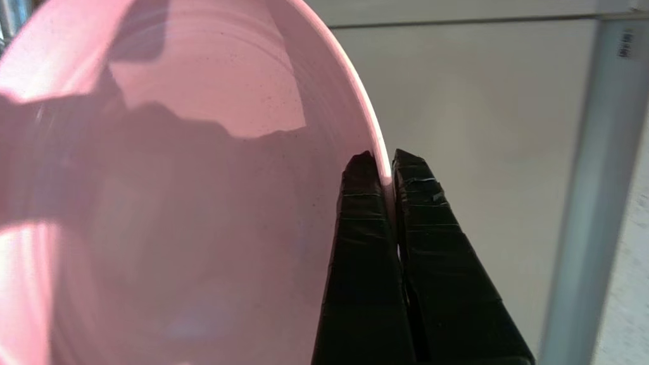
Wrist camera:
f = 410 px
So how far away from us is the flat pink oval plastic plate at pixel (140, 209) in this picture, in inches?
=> 8.1 in.
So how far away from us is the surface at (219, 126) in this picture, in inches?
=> 7.3 in.
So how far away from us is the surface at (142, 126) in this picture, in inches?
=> 7.8 in.
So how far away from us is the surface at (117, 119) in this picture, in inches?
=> 7.9 in.
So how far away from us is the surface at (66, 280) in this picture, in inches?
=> 8.4 in.
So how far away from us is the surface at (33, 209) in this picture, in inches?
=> 8.2 in.
